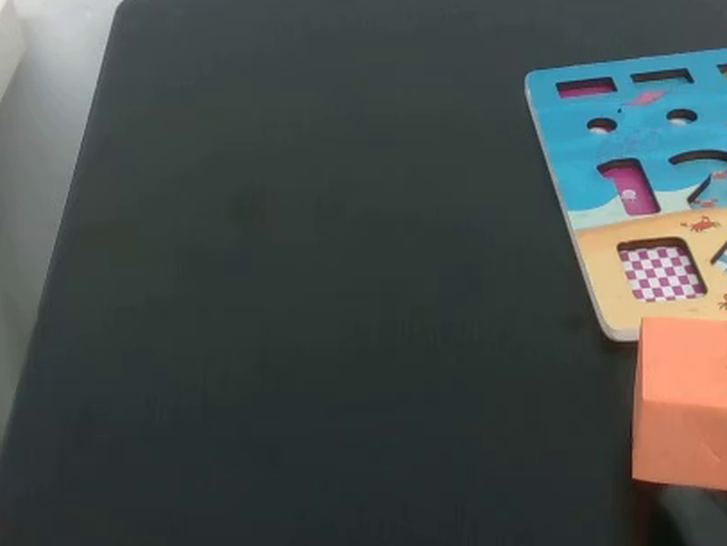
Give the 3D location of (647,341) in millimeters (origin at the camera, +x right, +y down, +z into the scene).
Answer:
(84, 20, 328)

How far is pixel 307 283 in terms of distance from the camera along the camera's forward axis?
1.341ft

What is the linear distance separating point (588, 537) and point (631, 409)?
54 mm

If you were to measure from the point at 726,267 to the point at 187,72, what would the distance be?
0.280 metres

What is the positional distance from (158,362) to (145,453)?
4.2 cm

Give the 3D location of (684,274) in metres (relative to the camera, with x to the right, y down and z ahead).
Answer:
(0.115, 0.001, 0.398)

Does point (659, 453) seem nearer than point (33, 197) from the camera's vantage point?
Yes

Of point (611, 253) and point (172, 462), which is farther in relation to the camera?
point (611, 253)

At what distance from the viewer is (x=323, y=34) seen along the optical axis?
0.563 metres

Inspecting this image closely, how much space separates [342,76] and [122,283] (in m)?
0.172

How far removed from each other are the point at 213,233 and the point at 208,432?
0.109 m

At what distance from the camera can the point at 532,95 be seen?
49.8 cm

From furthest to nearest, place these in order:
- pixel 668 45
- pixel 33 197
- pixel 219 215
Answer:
pixel 33 197 → pixel 668 45 → pixel 219 215

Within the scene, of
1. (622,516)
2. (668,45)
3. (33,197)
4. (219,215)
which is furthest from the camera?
(33,197)

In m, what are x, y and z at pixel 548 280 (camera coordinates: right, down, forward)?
(0.068, 0.003, 0.403)

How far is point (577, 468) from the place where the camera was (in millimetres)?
334

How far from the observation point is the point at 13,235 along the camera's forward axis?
2.377 feet

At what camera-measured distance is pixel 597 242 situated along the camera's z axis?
1.361 ft

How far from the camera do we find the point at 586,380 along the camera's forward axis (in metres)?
0.363

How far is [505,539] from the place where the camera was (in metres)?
0.315

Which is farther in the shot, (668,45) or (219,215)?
(668,45)

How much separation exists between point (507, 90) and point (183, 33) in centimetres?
18.2

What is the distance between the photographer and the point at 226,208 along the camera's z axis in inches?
17.70
